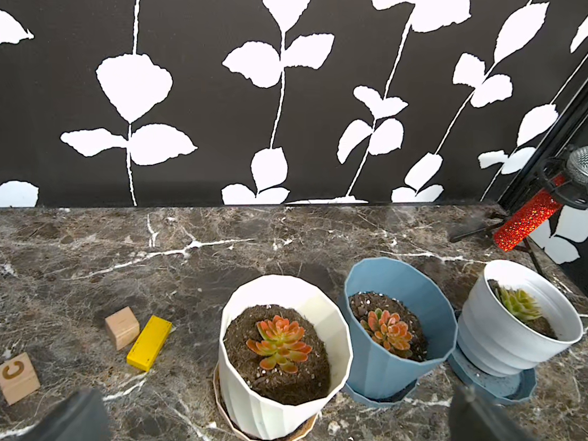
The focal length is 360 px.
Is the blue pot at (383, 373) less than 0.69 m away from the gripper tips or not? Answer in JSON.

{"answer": true}

